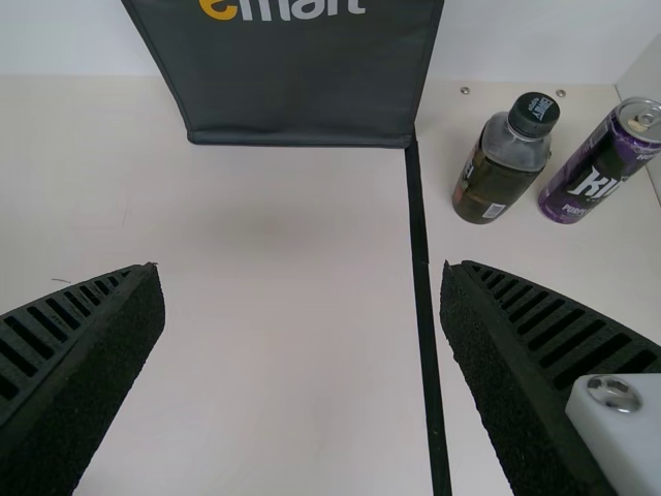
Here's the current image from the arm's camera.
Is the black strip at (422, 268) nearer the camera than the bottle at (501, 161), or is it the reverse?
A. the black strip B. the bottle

B.

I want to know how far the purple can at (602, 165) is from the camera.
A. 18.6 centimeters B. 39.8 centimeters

B.

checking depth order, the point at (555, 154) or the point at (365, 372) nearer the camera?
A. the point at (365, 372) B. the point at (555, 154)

A.

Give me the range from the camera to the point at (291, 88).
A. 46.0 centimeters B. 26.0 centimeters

A.

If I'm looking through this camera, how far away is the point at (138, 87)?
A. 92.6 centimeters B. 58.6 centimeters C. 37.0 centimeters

B.

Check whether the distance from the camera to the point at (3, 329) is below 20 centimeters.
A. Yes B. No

A.

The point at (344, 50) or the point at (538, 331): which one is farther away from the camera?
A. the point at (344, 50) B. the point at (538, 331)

A.

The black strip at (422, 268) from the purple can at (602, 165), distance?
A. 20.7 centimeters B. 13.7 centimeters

A.

